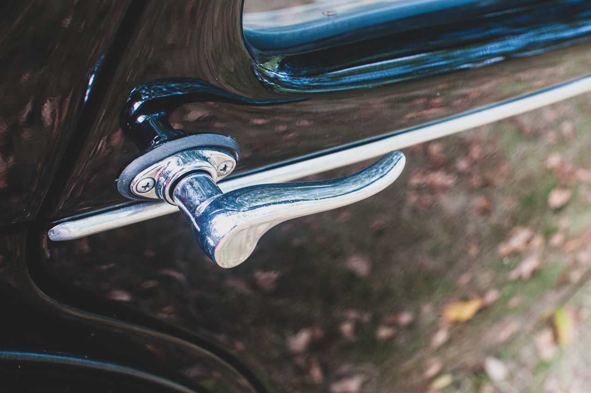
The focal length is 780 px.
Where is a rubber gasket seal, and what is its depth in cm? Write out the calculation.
Pixel: (170, 151)
Endpoints: (117, 179), (231, 137)
Span in the image = √((231 - 117)² + (179 - 137)²) = 121 px
Real span ≈ 6.0 cm
Depth = focal length · real span / span in the image = 780 · 6.0 / 121 = 38.7 cm
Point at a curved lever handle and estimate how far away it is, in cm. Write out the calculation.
Pixel: (268, 206)
Endpoints: (192, 224), (401, 171)
Span in the image = √((401 - 192)² + (224 - 171)²) = 216 px
Real span ≈ 10.4 cm
Depth = focal length · real span / span in the image = 780 · 10.4 / 216 = 37.6 cm
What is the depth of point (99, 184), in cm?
39.1
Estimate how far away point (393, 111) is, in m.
0.473
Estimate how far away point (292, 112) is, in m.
0.429
